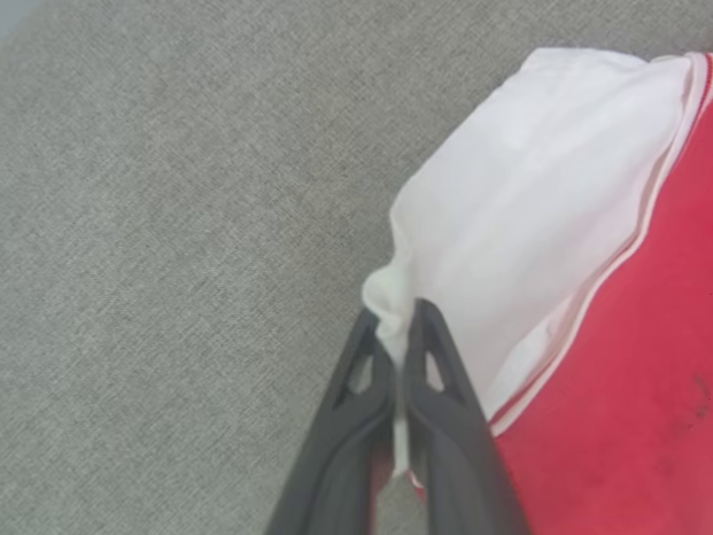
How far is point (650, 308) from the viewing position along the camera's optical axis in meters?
0.191

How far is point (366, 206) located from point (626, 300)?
10.2 cm

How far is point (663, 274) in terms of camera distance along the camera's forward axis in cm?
19.2

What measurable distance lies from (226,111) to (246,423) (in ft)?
0.391

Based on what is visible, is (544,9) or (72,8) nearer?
(544,9)

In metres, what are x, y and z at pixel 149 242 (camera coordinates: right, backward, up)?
(-0.078, -0.223, 0.009)

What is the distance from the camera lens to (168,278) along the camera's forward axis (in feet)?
0.719

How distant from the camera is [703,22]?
0.203m

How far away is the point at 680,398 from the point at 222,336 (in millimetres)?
168

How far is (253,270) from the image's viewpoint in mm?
214

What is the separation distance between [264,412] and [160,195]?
0.092m

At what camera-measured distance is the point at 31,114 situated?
24.5cm

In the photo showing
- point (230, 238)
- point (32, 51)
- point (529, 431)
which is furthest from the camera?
point (32, 51)

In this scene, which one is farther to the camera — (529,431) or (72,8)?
(72,8)

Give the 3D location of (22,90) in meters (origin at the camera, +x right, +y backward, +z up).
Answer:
(-0.139, -0.250, 0.074)

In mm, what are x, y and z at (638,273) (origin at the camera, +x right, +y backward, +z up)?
(103, -193, -2)

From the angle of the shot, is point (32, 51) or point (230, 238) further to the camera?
point (32, 51)

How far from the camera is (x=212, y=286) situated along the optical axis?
216mm

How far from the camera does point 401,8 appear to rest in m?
0.223

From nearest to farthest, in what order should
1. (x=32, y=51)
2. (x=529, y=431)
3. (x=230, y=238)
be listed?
(x=529, y=431) → (x=230, y=238) → (x=32, y=51)

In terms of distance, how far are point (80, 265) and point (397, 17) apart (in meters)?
0.156

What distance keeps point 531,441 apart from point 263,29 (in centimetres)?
19.0

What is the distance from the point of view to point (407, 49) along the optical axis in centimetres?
21.9
